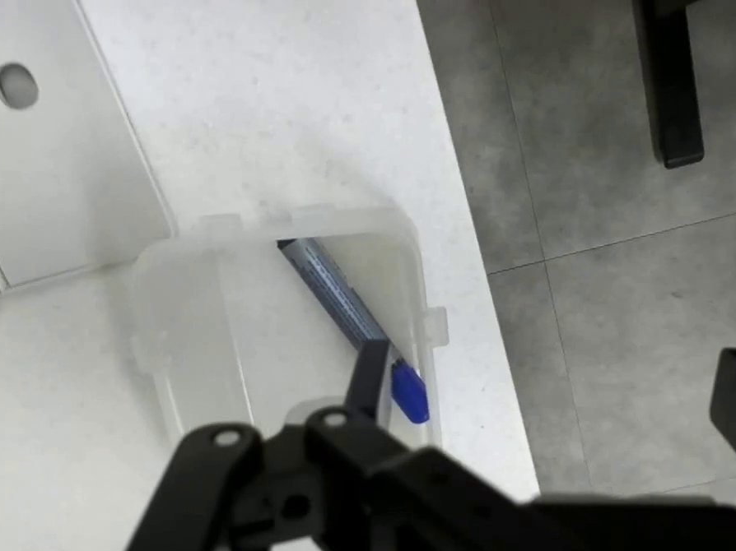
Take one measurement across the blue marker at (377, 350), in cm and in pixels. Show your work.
Actual span ≈ 12.0 cm
Edges: (294, 239), (428, 417)
Span in pixels = √((428 − 294)² + (417 − 239)²) = 223 px
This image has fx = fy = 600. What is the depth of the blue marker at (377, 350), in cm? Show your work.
Distance = focal length × actual span ÷ span in pixels = 600 × 12.0 ÷ 223 = 32.3 cm
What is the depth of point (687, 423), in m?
1.332
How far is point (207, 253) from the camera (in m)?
0.323
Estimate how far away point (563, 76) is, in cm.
112.0
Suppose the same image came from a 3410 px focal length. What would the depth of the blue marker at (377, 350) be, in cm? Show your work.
Distance = focal length × actual span ÷ span in pixels = 3410 × 12.0 ÷ 223 = 183.5 cm
